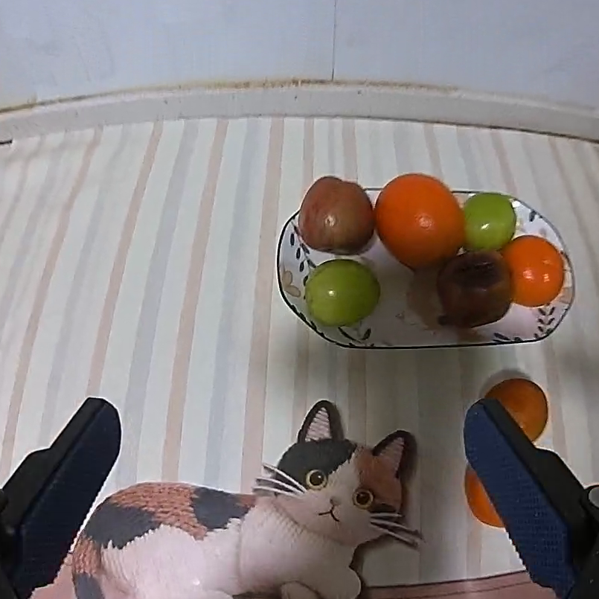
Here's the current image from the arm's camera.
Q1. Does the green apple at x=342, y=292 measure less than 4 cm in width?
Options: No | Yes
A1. No

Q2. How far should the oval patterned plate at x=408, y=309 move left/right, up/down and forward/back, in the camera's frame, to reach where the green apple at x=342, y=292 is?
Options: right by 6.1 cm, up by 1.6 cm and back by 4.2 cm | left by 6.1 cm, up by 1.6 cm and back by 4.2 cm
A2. left by 6.1 cm, up by 1.6 cm and back by 4.2 cm

